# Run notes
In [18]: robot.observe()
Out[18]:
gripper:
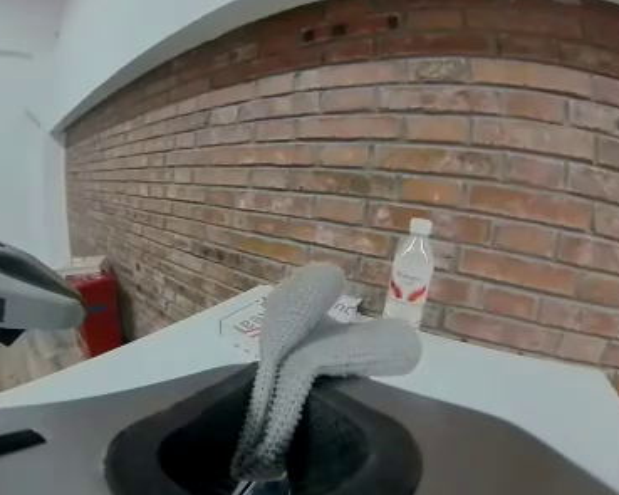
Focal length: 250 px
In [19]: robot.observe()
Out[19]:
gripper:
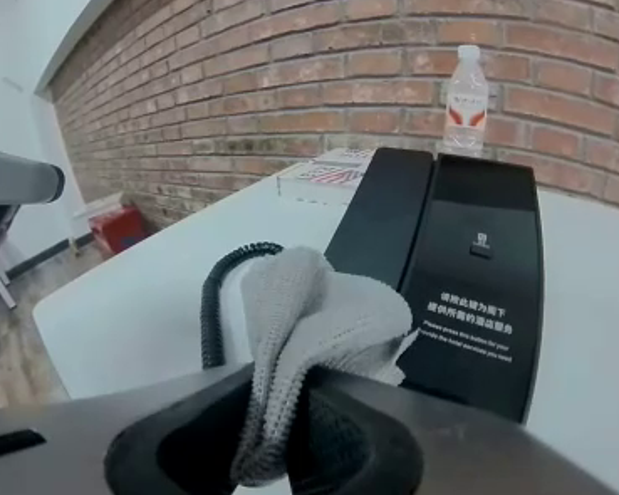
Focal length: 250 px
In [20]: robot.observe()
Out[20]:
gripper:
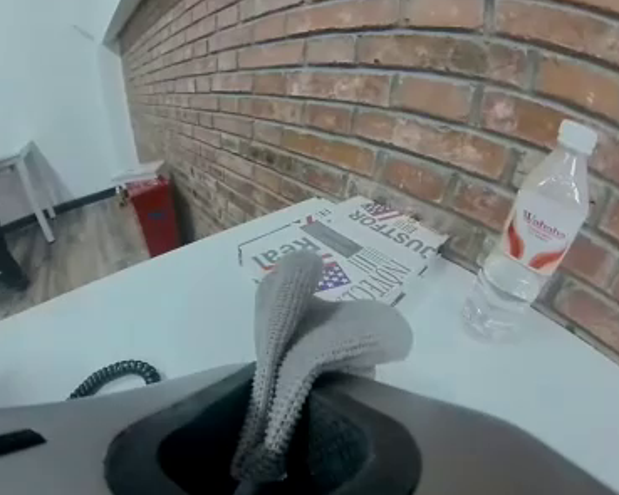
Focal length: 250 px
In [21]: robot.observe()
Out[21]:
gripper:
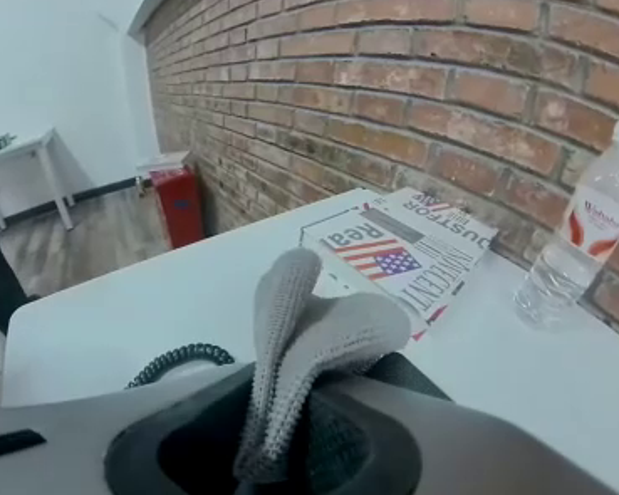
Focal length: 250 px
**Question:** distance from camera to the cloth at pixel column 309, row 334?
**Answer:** I'd say 98 mm.

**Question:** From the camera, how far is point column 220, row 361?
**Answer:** Somewhere near 181 mm.

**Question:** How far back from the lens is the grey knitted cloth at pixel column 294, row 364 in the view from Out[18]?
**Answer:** Somewhere near 86 mm.

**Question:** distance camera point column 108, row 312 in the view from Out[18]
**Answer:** Maybe 1020 mm.

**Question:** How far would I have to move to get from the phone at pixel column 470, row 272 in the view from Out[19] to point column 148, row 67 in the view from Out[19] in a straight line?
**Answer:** About 1108 mm, straight-line.

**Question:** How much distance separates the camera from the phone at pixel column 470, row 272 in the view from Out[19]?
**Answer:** About 123 mm from the camera.

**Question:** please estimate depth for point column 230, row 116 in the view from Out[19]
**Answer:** Around 657 mm.

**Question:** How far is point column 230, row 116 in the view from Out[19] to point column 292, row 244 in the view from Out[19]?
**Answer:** I'd say 575 mm.

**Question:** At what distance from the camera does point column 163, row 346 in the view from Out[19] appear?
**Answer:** Looks like 158 mm.

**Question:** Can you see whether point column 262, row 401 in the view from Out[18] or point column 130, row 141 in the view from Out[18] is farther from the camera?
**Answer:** Point column 130, row 141 in the view from Out[18], by depth.

